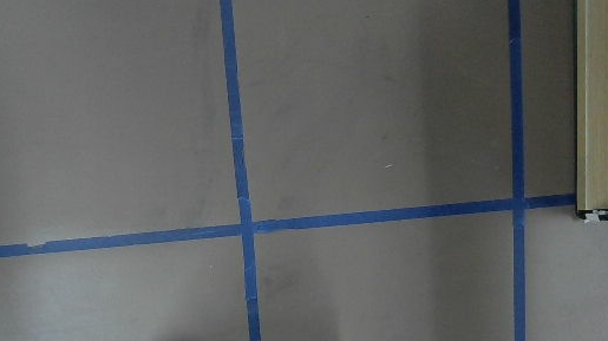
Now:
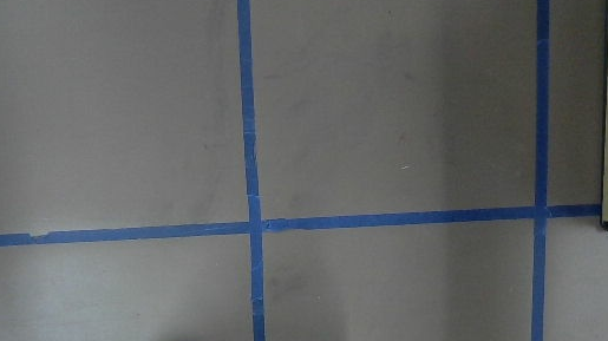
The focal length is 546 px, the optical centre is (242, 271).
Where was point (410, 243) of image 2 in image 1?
[396, 238]
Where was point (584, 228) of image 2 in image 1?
[560, 217]
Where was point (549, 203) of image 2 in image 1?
[526, 195]
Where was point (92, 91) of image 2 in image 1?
[83, 103]
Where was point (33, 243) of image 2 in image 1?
[31, 253]
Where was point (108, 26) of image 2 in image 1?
[95, 39]
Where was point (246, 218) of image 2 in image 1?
[237, 221]
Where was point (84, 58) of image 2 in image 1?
[73, 71]
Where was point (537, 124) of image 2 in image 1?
[512, 120]
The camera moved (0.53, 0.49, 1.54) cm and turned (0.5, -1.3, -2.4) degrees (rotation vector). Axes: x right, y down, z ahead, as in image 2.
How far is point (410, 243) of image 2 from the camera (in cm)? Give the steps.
In image 1: (396, 238)
Lens distortion: small
Without the rotation = (396, 238) rotated by (-0.5, 1.3, 2.4) degrees = (411, 249)
Disparity in y = 249 - 243 = 6 px, too small to triangulate
Estimated depth ≈ 44.7 cm
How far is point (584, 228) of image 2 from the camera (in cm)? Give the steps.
In image 1: (560, 217)
Lens distortion: small
Without the rotation = (560, 217) rotated by (-0.5, 1.3, 2.4) degrees = (578, 235)
Disparity in y = 235 - 228 = 7 px, too small to triangulate
Estimated depth ≈ 44.2 cm
